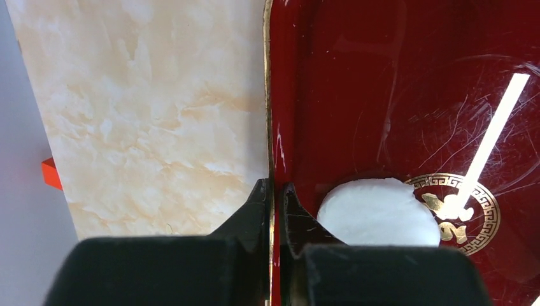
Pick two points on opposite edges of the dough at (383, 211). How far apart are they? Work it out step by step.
Real size ≈ 5.6 cm
Opposite edges: (319, 211), (430, 212)
Apparent size = √((430 − 319)² + (212 − 211)²) = 111 px
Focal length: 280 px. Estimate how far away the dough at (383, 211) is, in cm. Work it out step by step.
Depth = focal length × real size / apparent size = 280 × 5.6 / 111 = 14.1 cm
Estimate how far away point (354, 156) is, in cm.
14.0
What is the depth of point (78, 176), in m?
0.206
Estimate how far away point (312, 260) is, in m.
0.032
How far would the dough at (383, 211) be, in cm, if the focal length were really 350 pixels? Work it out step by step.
Depth = focal length × real size / apparent size = 350 × 5.6 / 111 = 17.7 cm
